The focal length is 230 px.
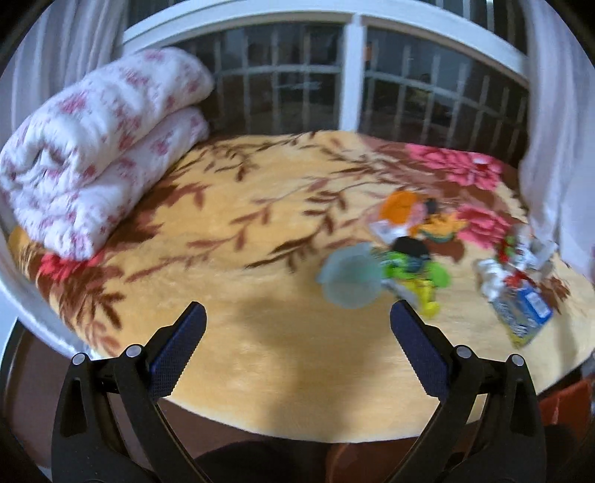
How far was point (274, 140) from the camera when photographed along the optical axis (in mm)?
638

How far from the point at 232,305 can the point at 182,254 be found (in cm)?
12.4

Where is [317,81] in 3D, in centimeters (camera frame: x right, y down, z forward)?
(6.2, -54.2, 63.9)

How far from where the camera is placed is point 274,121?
2.519ft

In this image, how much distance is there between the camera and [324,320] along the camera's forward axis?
224 millimetres

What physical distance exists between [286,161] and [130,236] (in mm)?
376

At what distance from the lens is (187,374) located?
0.566 feet

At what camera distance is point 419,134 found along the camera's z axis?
69.4cm

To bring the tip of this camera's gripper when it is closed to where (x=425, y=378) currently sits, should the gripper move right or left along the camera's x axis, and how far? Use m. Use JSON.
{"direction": "right", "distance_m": 0.050}

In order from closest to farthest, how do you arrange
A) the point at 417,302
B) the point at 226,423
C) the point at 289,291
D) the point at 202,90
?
the point at 226,423 < the point at 417,302 < the point at 289,291 < the point at 202,90

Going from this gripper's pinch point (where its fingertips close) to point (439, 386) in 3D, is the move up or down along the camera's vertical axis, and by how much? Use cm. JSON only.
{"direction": "down", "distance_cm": 1.7}

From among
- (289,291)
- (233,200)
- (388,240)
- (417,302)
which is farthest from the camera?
(233,200)

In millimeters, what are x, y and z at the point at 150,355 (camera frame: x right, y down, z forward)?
(-54, 42, 63)

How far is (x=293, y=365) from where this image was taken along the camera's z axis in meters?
0.187

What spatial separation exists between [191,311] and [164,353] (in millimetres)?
28

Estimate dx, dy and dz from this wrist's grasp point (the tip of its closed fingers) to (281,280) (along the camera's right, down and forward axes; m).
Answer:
(-0.020, 0.012, 0.134)

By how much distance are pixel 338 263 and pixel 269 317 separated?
0.090m

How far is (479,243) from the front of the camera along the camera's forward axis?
338 millimetres

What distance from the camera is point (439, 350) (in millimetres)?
65

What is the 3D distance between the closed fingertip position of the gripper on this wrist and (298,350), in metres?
0.096

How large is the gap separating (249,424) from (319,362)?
9.0 cm

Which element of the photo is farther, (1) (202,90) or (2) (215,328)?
(1) (202,90)

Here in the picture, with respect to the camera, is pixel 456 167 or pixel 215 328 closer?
pixel 215 328

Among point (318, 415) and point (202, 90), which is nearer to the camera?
point (318, 415)

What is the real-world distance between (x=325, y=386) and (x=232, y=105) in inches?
35.47

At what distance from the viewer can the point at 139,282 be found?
0.235m

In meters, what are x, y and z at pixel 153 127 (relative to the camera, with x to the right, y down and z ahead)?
(-0.325, -0.254, 0.389)
